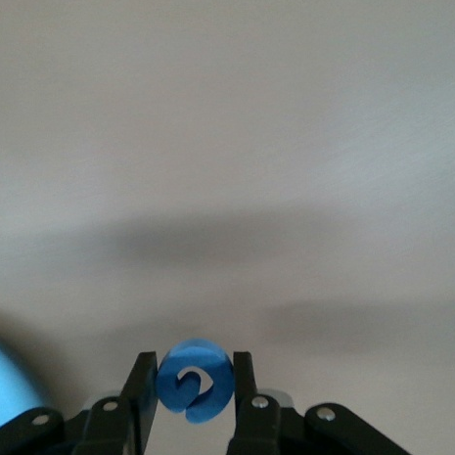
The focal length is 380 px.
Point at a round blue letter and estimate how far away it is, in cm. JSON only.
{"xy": [195, 383], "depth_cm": 14.3}
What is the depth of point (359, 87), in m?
0.204
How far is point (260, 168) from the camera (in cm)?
21.5
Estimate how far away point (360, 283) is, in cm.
21.0
